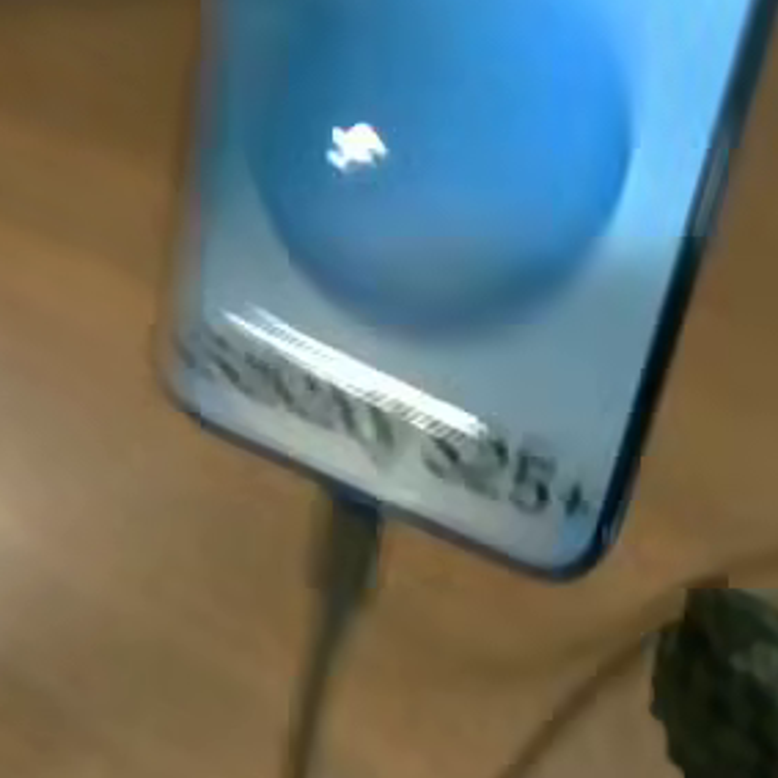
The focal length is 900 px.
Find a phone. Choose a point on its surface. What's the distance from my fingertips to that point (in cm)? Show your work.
Where the fingertips would meet: pixel (278, 616), depth ≈ 9.5 cm
Phone: pixel (487, 34), depth ≈ 11.2 cm
Ahead = object depth - fingertip depth = 11.2 - 9.5 = 1.7 cm
Right of the fingertips ≈ 2.6 cm
Down from the fingertips ≈ -6.7 cm
Straight-line distance = √(ahead² + right² + down²) = √(1.7² + 2.6² + (-6.7)²) = 7.4 cm
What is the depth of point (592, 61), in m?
0.106
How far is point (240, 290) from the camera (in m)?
0.139
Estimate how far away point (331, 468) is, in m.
0.135
